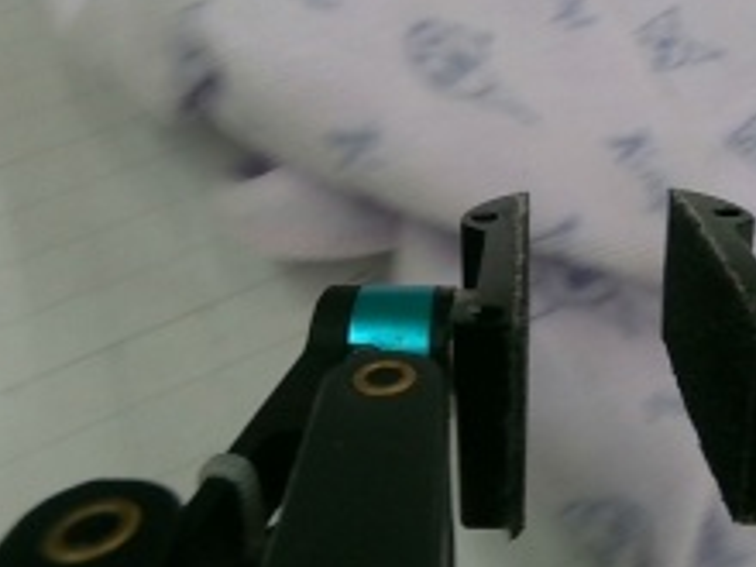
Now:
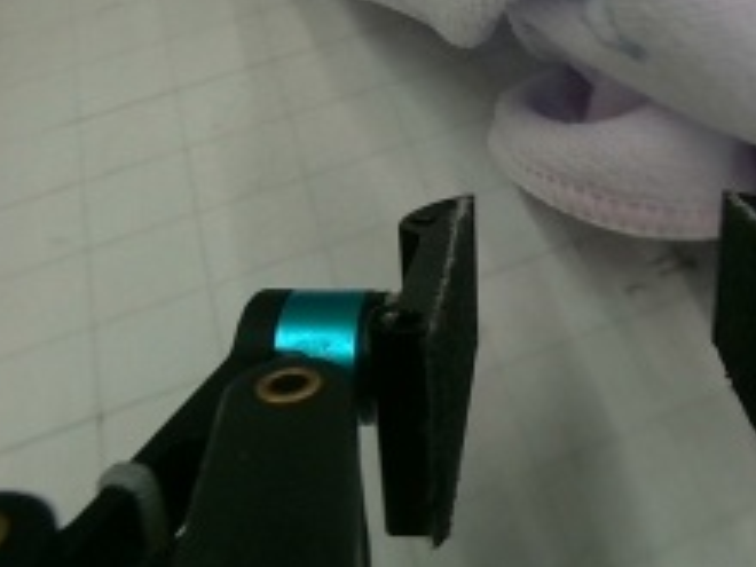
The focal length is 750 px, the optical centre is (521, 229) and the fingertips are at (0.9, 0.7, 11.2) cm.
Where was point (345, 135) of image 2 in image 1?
[121, 200]
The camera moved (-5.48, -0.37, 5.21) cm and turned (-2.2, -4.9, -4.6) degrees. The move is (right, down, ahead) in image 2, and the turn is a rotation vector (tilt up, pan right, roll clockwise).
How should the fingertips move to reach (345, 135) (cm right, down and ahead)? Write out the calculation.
In image 1: (121, 200)
Lens distortion: small
Corrected for the turn = (121, 200) rotated by (2.2, 4.9, 4.6) degrees = (203, 145)
Disparity in x = 203 - 345 = -142 px
Pixels from centre = 203 - 521 = -318 px
Depth = (focal length * move right - pixels from centre * move ahead) / disparity = (750 * (-5.48) - (-318) * 5.21) / (-142) = (-4110 - (-1656.78)) / (-142) = -2453.22 / (-142) = 17.3 cm
Right of the camera = (x - centre x) * depth / focal length = (345 - 521) * 17.3 / 750 = -4.1 cm
Down from the camera = (y - centre y) * depth / focal length = (135 - 229) * 17.3 / 750 = -2.2 cm
Offset = (right, down, depth) - fingertips = (-4.1, -2.2, 17.3) - (0.9, 0.7, 11.2) = (-5.0, -2.9, 6.1) cm
Between the fingers? no
